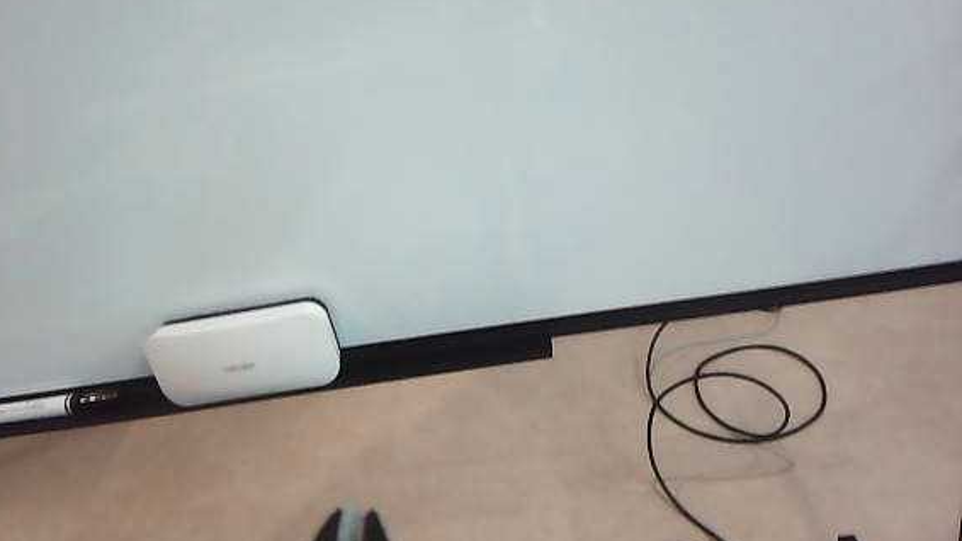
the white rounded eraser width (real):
60 mm
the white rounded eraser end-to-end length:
135 mm
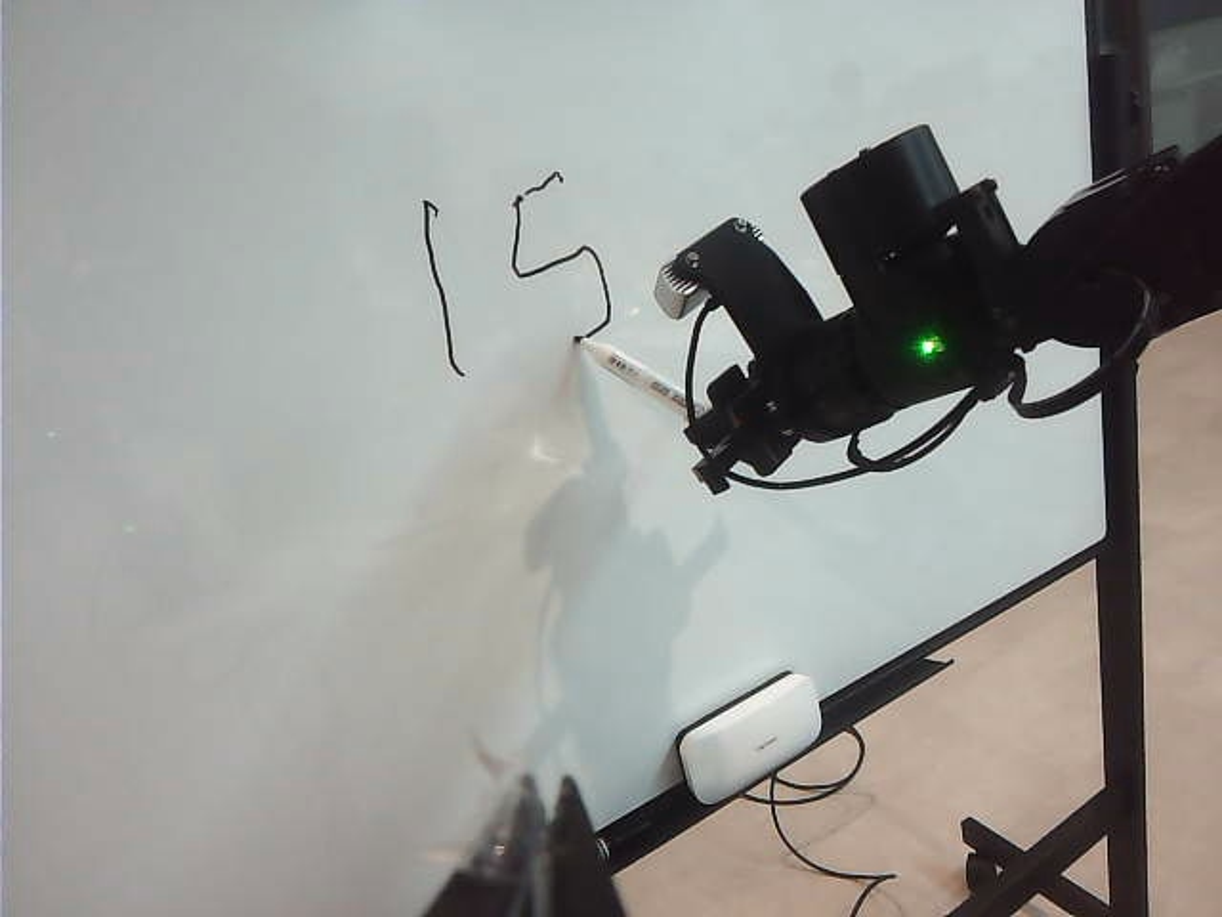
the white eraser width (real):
65 mm
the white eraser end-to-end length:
128 mm
